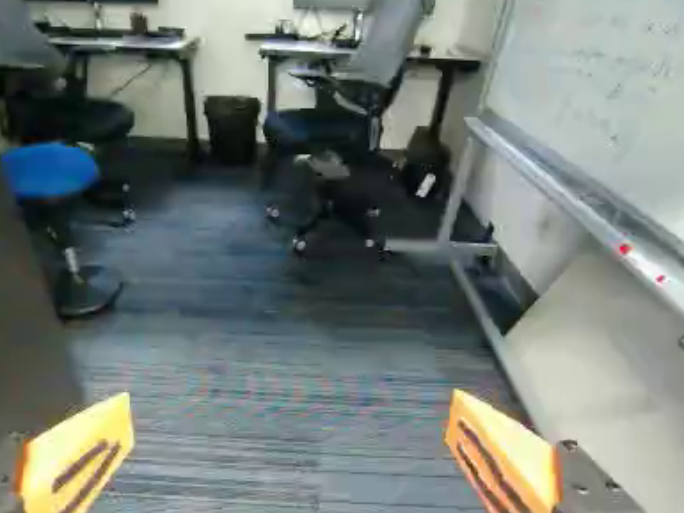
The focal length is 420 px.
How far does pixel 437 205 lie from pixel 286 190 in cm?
92.2

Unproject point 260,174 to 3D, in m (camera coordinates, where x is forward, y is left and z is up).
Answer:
(2.841, 0.551, 0.539)

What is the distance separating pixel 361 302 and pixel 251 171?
1.510 m

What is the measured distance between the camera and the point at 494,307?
6.073ft

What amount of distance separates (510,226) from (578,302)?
2.597 feet

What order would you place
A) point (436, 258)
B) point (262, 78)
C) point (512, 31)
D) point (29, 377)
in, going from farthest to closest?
point (262, 78)
point (436, 258)
point (512, 31)
point (29, 377)

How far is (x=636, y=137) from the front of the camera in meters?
1.017

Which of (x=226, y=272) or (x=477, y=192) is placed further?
(x=477, y=192)

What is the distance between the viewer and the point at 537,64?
1433 millimetres

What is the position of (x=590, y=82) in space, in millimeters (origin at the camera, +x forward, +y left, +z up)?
(1182, -597, 418)

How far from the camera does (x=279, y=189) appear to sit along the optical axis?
267.4 cm

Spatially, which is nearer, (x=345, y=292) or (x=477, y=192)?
(x=345, y=292)

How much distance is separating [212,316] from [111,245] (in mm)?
744

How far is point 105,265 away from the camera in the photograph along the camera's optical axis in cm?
178.3

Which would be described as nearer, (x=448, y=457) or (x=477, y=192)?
(x=448, y=457)

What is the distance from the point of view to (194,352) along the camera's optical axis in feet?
4.625

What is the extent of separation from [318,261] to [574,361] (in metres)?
1.100

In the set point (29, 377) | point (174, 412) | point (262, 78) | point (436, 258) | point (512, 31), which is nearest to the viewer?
point (29, 377)

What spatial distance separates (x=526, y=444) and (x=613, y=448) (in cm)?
120.4

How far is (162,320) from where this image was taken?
1527 millimetres

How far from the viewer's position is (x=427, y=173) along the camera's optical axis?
9.022 feet

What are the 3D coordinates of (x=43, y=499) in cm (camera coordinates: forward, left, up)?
(10.6, 8.8, -7.2)

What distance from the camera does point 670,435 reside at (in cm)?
97.7
